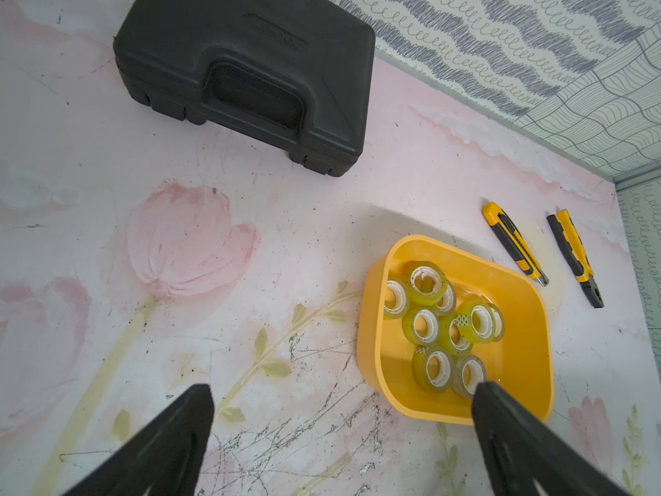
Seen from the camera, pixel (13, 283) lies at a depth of 22.0cm.
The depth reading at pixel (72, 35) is 27.4cm.
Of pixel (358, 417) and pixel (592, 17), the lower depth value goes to pixel (358, 417).
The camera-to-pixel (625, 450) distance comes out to 42.7cm.
